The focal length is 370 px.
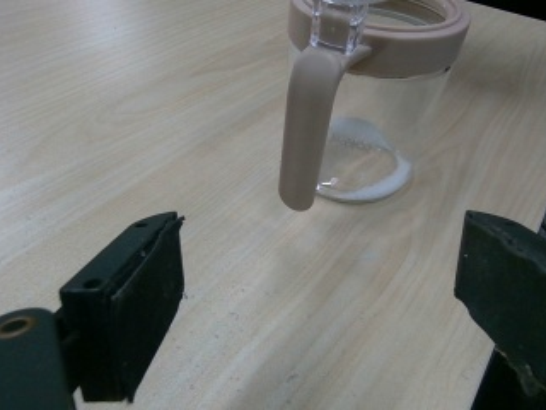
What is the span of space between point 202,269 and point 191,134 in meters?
0.10

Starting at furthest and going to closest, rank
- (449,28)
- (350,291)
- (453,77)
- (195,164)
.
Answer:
(453,77) > (195,164) > (350,291) > (449,28)

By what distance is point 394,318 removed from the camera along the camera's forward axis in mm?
156

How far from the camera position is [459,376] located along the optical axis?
0.14 metres

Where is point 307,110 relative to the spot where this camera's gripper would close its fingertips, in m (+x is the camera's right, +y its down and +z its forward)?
(-0.003, -0.042, 0.020)

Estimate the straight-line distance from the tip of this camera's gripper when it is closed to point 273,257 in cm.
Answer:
6.8

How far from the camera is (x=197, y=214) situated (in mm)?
194

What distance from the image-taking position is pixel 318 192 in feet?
0.65

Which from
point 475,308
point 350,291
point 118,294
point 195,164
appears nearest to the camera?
point 118,294

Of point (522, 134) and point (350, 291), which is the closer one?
point (350, 291)

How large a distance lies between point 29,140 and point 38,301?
118 millimetres

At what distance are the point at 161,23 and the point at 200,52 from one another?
0.07 m

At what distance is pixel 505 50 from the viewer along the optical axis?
0.35 metres

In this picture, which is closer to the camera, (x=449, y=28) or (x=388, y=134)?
(x=449, y=28)

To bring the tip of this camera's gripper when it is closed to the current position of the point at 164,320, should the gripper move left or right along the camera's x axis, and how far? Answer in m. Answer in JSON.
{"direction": "left", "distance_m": 0.040}

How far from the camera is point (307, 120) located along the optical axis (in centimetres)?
13.5

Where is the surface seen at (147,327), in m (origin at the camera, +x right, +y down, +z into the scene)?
(-0.026, 0.025, 0.078)

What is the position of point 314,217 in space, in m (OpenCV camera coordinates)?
(0.022, 0.007, 0.194)

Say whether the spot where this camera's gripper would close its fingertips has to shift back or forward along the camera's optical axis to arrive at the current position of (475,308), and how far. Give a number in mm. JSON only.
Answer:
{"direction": "back", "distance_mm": 26}

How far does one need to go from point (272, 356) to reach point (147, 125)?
6.69 inches

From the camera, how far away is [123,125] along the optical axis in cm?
24.4

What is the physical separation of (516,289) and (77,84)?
29.9cm

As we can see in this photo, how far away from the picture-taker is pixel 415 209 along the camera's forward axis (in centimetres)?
20.0

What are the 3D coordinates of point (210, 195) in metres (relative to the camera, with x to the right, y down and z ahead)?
(-0.033, -0.005, 0.203)

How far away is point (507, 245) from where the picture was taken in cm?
7.6

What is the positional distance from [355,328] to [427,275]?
0.05m
